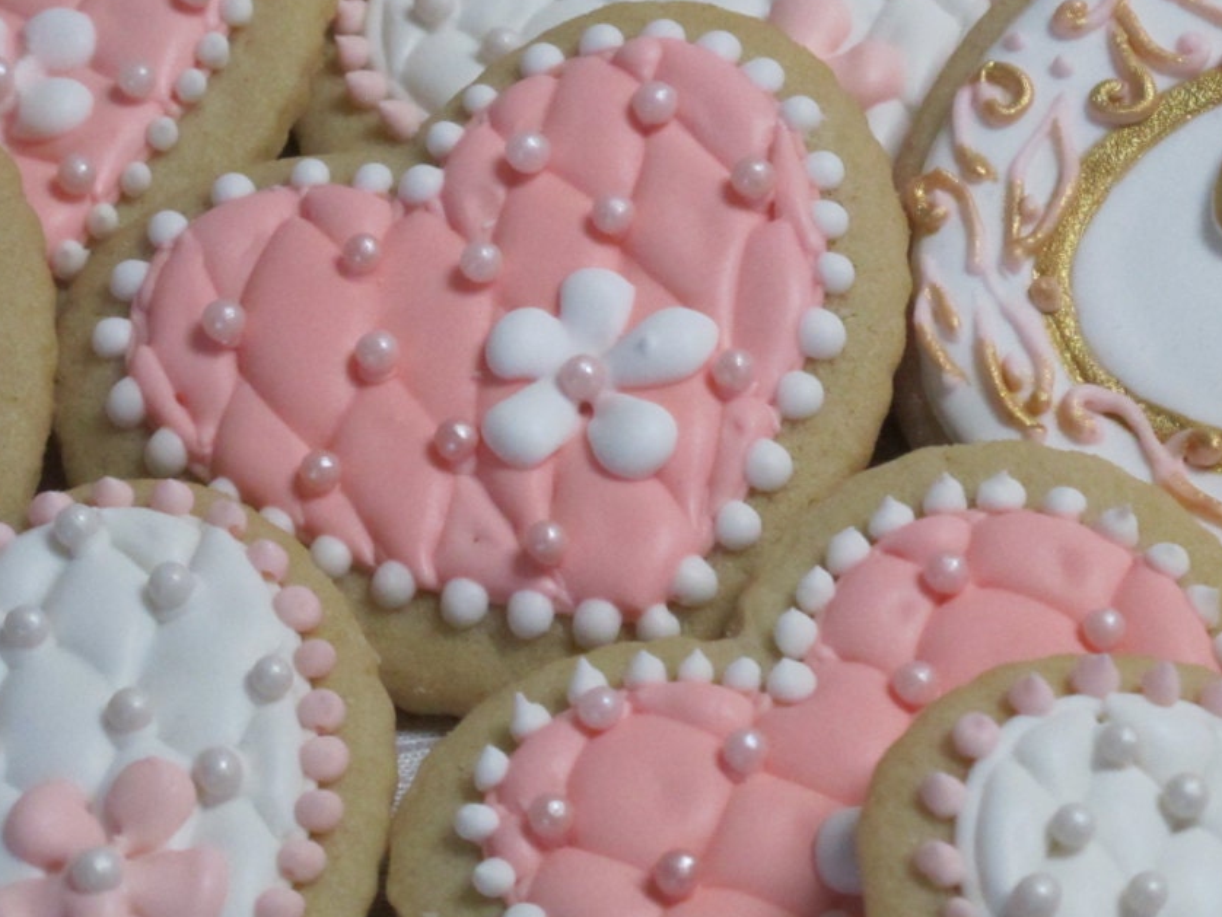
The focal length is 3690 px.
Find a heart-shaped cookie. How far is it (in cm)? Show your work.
Position in the image: (522, 340)
Edges: (69, 458), (896, 235)
Apparent size = √((896 - 69)² + (458 - 235)²) = 857 px
Real size ≈ 7.6 cm
Depth = focal length · real size / apparent size = 3690 · 7.6 / 857 = 32.7 cm
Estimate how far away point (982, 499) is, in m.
0.317
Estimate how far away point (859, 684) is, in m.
0.308
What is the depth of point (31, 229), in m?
0.337
